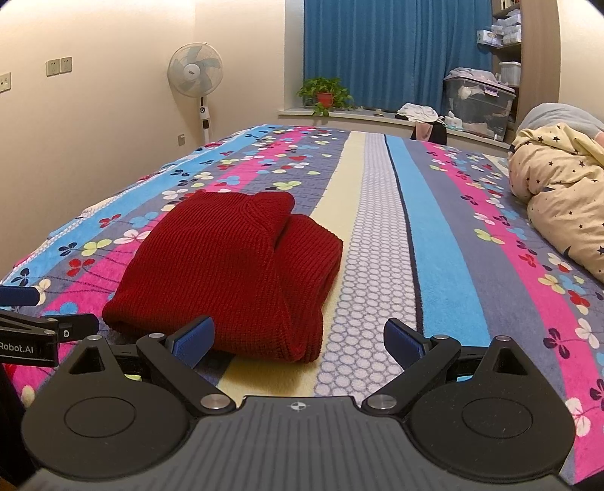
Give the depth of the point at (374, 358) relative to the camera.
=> 284 mm.
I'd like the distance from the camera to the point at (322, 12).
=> 1915 mm.
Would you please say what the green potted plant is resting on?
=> The windowsill ledge
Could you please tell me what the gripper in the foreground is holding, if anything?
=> Nothing
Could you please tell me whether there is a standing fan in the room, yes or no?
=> Yes, there is a standing fan in the room.
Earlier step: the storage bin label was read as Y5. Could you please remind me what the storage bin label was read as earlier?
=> The storage bin label was read as Y5.
